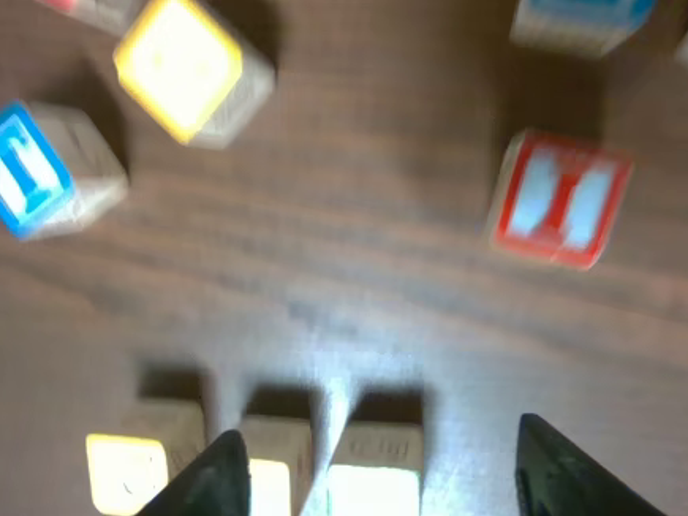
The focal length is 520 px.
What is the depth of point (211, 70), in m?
0.147
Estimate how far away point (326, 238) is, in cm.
18.3
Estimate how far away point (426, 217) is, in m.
0.176
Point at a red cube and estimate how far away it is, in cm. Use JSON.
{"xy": [559, 195], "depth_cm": 13.9}
